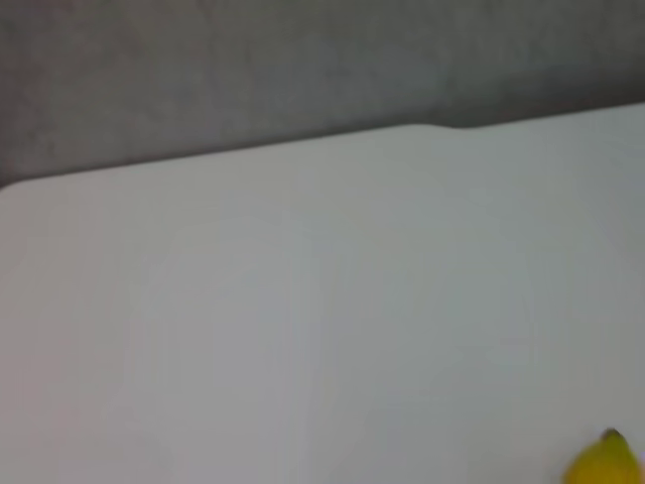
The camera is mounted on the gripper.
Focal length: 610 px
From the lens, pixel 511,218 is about 0.43 m away.
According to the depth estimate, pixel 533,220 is 0.43 m from the camera.
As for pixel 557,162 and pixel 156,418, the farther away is pixel 557,162.
